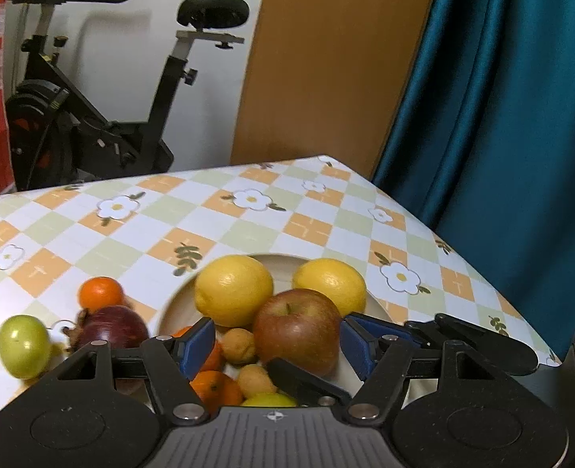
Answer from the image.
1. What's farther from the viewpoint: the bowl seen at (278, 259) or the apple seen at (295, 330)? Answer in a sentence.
Measured from the camera, the farther of the bowl seen at (278, 259) and the apple seen at (295, 330) is the bowl.
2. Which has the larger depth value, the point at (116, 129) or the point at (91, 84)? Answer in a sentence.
Ranking the point at (116, 129) and the point at (91, 84) by depth, the farther comes out as the point at (91, 84).
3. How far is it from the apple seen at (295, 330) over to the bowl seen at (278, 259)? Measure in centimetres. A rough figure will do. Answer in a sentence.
The bowl seen at (278, 259) lies at a distance from the apple seen at (295, 330) of about 11 centimetres.
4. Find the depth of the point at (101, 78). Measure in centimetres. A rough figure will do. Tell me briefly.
The point at (101, 78) sits 95 centimetres from the camera.
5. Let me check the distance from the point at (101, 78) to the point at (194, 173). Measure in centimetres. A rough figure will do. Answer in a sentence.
The direct distance between the point at (101, 78) and the point at (194, 173) works out to 99 centimetres.
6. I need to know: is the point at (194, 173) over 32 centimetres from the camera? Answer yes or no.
yes
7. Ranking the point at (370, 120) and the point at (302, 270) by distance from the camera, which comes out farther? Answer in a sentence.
Between the point at (370, 120) and the point at (302, 270), the more distant from the lens is the point at (370, 120).
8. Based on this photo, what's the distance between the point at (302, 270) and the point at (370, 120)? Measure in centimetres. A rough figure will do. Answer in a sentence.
The segment joining the point at (302, 270) and the point at (370, 120) has a length of 45 centimetres.
